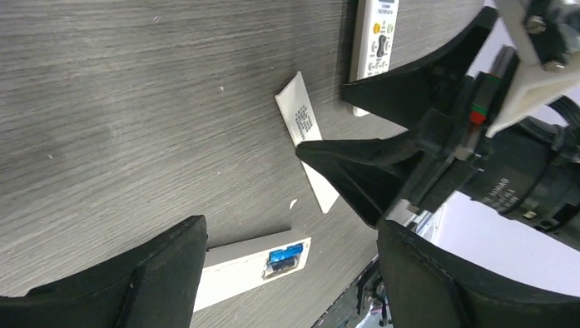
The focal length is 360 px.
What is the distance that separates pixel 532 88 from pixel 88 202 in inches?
8.11

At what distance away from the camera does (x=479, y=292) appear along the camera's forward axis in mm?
68

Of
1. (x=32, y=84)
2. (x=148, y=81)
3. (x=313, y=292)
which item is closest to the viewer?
(x=32, y=84)

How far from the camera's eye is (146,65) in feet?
0.572

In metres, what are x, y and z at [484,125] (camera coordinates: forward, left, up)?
(0.172, -0.094, 0.019)

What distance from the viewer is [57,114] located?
0.149 meters

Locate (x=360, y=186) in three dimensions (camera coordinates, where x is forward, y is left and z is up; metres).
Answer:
(0.231, -0.046, -0.014)

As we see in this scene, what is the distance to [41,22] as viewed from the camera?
0.451ft

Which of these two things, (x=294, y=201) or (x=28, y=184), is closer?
(x=28, y=184)

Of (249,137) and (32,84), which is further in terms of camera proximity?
(249,137)

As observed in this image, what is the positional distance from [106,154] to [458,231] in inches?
31.80

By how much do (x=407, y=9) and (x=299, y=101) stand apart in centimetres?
19.5

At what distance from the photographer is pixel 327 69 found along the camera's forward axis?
294mm

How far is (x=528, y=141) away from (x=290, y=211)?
0.185 meters

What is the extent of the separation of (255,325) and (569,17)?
1.000 ft

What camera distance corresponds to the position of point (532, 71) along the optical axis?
14.7cm

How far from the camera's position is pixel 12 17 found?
0.429ft

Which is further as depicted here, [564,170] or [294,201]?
[294,201]

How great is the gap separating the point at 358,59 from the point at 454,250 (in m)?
0.688

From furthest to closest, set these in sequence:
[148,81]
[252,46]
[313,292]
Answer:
[313,292] > [252,46] > [148,81]

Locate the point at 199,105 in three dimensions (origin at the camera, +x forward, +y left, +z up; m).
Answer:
(0.205, 0.051, 0.033)

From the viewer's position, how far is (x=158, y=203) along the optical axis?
0.201m

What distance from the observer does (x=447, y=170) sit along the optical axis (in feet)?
0.622
